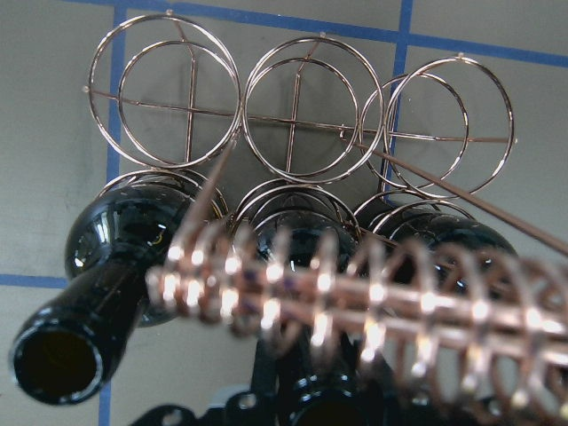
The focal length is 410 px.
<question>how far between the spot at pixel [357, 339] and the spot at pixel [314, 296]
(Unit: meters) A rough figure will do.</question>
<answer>roughly 0.08 m</answer>
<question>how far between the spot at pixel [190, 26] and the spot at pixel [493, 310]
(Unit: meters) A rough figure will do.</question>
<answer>roughly 0.33 m</answer>
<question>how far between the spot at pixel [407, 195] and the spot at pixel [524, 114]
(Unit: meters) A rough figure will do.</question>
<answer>roughly 0.13 m</answer>
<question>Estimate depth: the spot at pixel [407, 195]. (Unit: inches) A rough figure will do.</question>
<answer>roughly 15 in</answer>
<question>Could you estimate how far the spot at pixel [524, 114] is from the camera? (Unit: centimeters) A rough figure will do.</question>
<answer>roughly 38 cm</answer>
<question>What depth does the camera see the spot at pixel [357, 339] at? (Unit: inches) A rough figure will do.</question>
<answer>roughly 6 in</answer>
